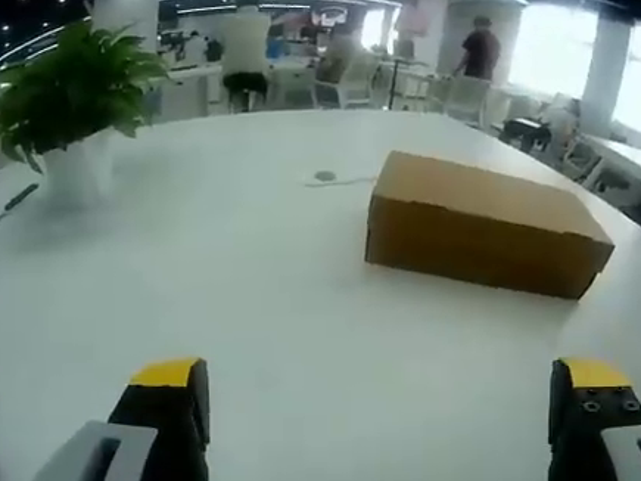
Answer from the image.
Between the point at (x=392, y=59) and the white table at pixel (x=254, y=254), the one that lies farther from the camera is the point at (x=392, y=59).
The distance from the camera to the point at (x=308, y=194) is 19.9 in.
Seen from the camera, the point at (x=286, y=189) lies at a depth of 20.4 in.
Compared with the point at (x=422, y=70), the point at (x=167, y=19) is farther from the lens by 22.5 in.
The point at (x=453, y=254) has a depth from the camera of 12.6 in.
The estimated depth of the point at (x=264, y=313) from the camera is 11.9 in.
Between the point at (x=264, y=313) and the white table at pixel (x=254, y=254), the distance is 3.7 in.
